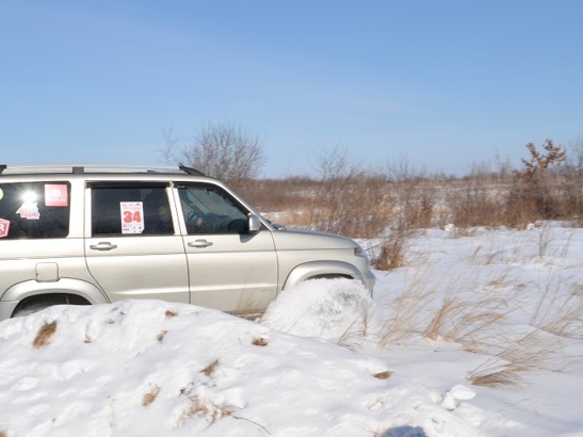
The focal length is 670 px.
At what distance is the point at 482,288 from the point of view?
1035 centimetres

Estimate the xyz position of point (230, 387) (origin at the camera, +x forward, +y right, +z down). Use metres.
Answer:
(4.58, -0.42, 1.17)

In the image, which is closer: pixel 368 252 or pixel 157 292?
pixel 157 292

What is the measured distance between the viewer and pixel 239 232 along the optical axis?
6775mm

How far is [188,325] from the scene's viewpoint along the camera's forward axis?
5173 mm

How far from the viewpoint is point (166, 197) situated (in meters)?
6.65

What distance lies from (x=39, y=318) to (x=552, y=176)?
746 inches

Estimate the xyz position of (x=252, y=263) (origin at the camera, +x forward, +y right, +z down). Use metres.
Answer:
(6.78, -0.40, 0.46)

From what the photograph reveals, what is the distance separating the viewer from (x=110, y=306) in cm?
536

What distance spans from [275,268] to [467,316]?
195 centimetres

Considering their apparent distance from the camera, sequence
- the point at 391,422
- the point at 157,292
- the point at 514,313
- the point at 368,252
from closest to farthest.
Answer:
1. the point at 391,422
2. the point at 157,292
3. the point at 514,313
4. the point at 368,252

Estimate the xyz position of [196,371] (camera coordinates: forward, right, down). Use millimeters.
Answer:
(4750, -682, 1100)

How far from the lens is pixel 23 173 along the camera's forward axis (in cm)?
624

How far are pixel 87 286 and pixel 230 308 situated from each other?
145 cm

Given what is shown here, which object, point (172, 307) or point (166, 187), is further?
point (166, 187)

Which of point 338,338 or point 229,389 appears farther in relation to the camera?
point 338,338

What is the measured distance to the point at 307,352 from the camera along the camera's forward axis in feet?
16.5

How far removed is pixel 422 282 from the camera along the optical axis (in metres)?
8.00

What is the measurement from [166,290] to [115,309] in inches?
46.0

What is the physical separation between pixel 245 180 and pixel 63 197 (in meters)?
13.3

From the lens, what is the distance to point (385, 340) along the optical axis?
624 centimetres

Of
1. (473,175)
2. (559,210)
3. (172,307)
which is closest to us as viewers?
(172,307)

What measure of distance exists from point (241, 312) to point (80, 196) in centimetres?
195
